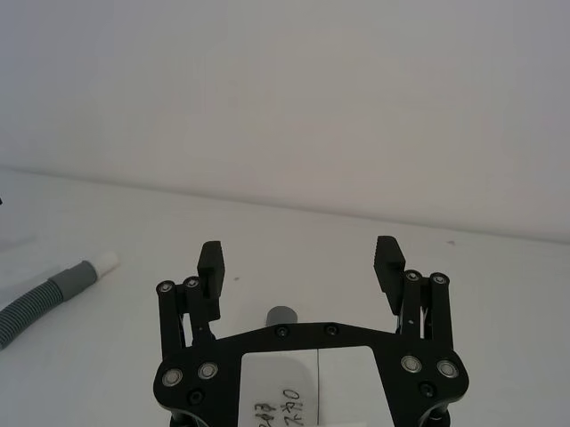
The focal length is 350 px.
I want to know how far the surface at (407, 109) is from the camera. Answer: ~40.4 cm
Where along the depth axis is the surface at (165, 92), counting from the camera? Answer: ~44.3 cm
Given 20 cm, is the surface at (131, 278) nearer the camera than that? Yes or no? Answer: no
